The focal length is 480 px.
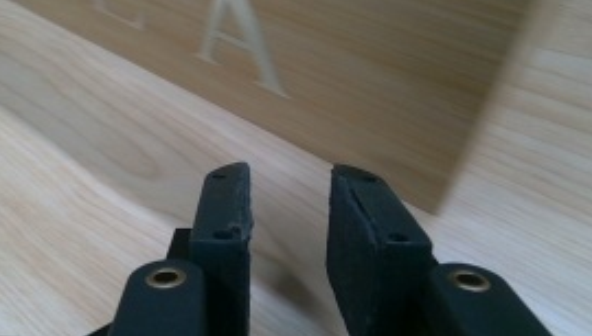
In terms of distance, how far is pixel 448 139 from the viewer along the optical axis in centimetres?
10.9

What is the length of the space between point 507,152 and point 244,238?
0.327 ft

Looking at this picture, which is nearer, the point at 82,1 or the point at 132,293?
the point at 132,293

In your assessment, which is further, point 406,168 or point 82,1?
point 82,1

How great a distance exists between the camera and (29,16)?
0.615 feet

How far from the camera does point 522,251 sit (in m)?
0.12

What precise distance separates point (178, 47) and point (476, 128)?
90mm

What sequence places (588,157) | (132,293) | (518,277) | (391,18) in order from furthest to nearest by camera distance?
(588,157)
(518,277)
(391,18)
(132,293)

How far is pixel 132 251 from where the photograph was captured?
125 mm

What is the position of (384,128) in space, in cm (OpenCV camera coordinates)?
(2.1, -0.9, 11.9)

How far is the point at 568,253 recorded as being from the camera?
0.410 ft

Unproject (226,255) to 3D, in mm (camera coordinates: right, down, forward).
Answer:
(-11, 14, 72)

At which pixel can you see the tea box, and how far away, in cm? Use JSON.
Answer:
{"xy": [314, 14], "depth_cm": 10.6}

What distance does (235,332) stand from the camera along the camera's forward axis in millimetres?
75

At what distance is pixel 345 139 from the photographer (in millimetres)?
130

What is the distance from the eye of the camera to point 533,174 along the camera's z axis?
0.14m

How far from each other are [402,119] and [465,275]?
4.8 cm

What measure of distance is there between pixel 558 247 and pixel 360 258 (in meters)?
0.07
